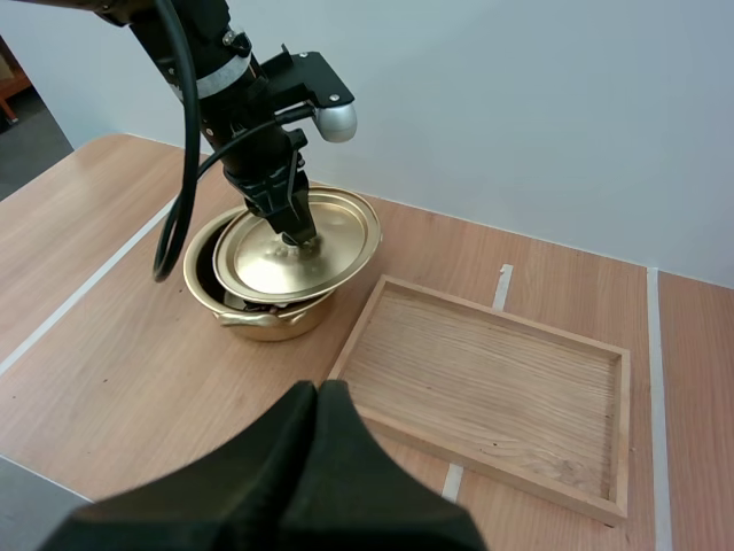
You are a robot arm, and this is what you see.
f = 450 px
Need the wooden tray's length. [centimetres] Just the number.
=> 26.0
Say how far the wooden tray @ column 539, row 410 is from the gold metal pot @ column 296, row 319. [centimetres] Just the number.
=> 24.0
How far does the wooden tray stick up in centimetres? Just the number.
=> 2.3
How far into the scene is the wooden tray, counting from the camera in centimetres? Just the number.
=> 41.0
